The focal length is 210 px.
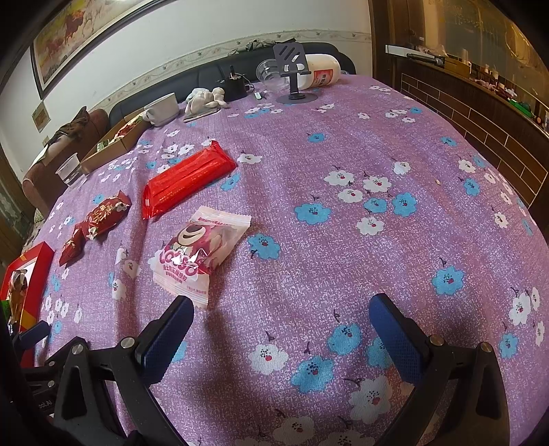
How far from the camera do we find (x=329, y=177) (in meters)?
0.184

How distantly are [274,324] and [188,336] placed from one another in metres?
0.055

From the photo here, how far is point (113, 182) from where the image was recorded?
0.266m

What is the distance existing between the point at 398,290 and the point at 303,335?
6.3 cm

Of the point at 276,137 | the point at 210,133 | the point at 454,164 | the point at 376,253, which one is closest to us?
the point at 376,253

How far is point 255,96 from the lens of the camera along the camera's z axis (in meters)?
0.391

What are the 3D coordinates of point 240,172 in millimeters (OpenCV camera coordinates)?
(-41, -66, 208)

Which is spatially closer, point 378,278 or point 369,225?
point 378,278

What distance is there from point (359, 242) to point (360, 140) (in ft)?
0.478

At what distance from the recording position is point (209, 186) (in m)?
0.204

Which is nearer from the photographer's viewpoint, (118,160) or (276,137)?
(276,137)

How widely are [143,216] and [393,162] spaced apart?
0.258 m

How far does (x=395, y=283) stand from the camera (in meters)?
0.115

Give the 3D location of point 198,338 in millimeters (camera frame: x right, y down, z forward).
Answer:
(-50, 62, 112)

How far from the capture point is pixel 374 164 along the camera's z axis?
0.612 ft

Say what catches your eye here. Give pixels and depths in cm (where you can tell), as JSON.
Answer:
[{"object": "pink bear-print packet", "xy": [201, 254], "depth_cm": 12.7}, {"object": "phone stand", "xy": [293, 74], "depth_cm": 31.4}, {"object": "brick-faced counter", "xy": [480, 113]}]

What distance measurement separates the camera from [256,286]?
0.129 meters

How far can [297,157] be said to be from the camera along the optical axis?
0.210 metres
